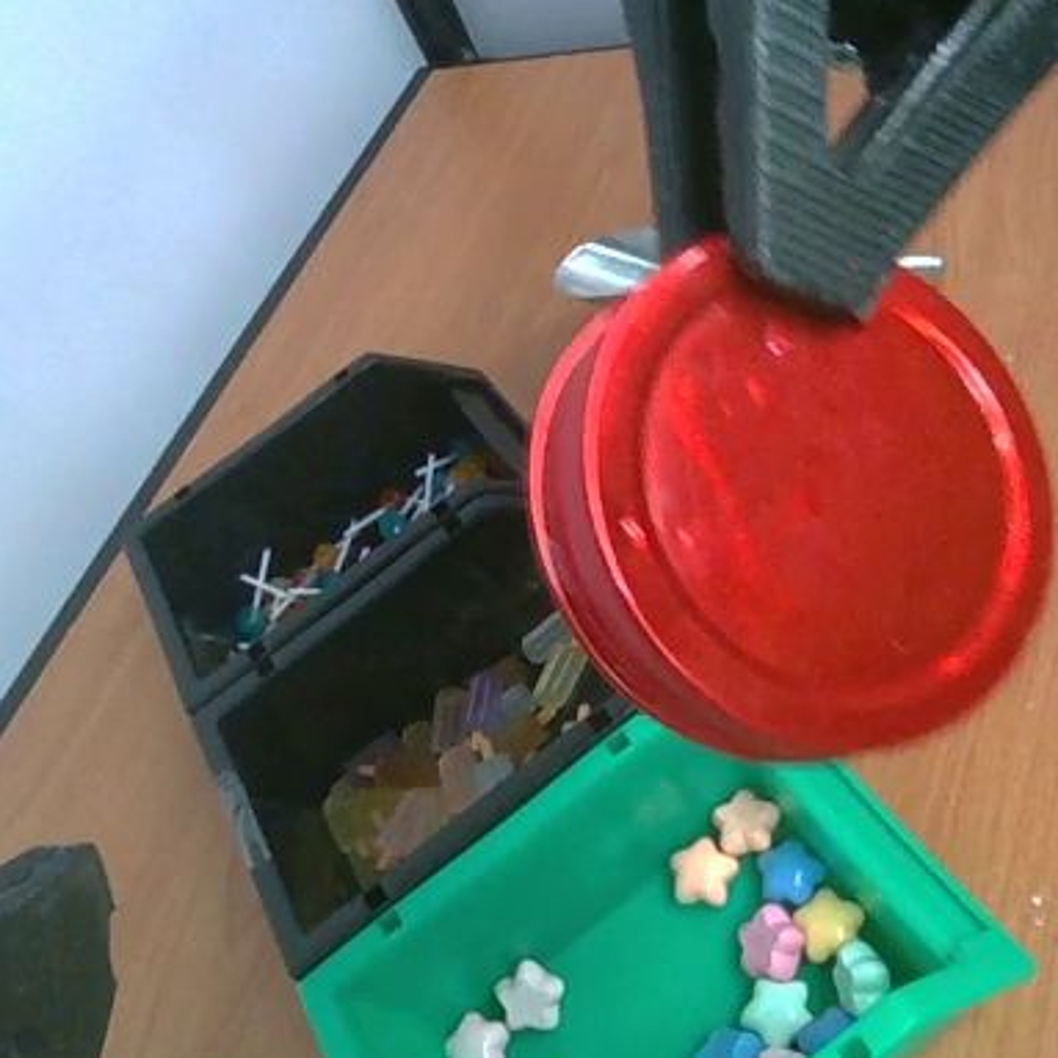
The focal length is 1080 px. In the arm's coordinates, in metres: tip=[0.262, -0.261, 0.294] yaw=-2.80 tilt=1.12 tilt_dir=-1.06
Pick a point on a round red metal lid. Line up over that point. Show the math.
Round red metal lid: pixel (821, 495)
Spot straight below the gripper: below the picture
Error right in the picture: about 0.023 m
Error up in the picture: about 0.046 m
Picture right, in the arm's axes = (cos(yaw), sin(yaw)) = (cos(-2.80), sin(-2.80)) = (-0.942, -0.335)
Picture up, in the arm's axes = (-sin(yaw), cos(yaw)) = (0.335, -0.942)
Move = error right * picture right + error up * picture up = 0.023 * (-0.942, -0.335) + 0.046 * (0.335, -0.942) = (-0.006, -0.051) m
Goal = tip + move = (0.262, -0.261) + (-0.006, -0.051) = (0.256, -0.312) m
Distance to move = sqrt((-0.006)^2 + (-0.051)^2) = 0.051 m
Already lined up (within 0.02 m)? 0.051 >= 0.02, so no
